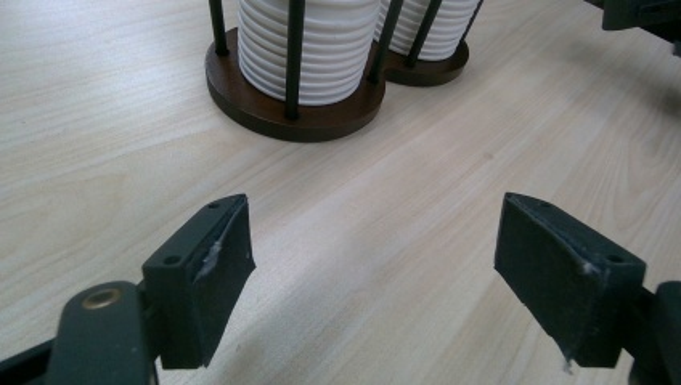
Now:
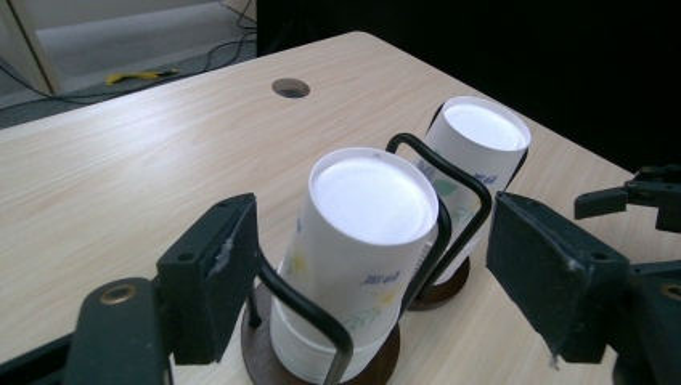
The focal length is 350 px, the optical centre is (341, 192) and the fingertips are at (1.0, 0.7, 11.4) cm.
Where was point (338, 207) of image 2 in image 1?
out of view
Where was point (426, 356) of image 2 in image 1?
[412, 118]
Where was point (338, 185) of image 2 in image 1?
out of view
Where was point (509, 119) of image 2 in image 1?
out of view
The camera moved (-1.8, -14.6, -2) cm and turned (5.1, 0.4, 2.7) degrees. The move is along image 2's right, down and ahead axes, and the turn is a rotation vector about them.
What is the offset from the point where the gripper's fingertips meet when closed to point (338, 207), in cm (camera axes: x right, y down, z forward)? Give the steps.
In image 1: out of view, so can't triangulate
Depth ≈ 13.2 cm
Right of the camera = (x - centre x) × depth / focal length = (338 - 341) × 13.2 / 350 = -0.1 cm
Down from the camera = (y - centre y) × depth / focal length = (207 - 192) × 13.2 / 350 = 0.6 cm
Offset = (right, down, depth) - fingertips = (-0.1, 0.6, 13.2) - (1.0, 0.7, 11.4) = (-1.1, -0.1, 1.8) cm
Between the fingers? no
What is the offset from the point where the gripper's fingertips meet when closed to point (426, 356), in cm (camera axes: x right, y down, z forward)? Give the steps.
In image 1: (412, 118)
Lens distortion: small
With the camera's turn undone = (412, 118) rotated by (-5.1, -0.4, -2.7) degrees = (406, 147)
Shift in y = 147 - 356 = -209 px
Pixels from centre = 147 - 192 = -45 px
Depth = (focal length × move down - pixels from centre × move ahead) / shift = (350 × (-14.6) - (-45) × (-2)) / (-209) = (-5110 - 90) / (-209) = -5200 / (-209) = 24.9 cm
Right of the camera = (x - centre x) × depth / focal length = (426 - 341) × 24.9 / 350 = 6.0 cm
Down from the camera = (y - centre y) × depth / focal length = (356 - 192) × 24.9 / 350 = 11.7 cm
Offset = (right, down, depth) - fingertips = (6.0, 11.7, 24.9) - (1.0, 0.7, 11.4) = (5.0, 11.0, 13.5) cm
Between the fingers? no
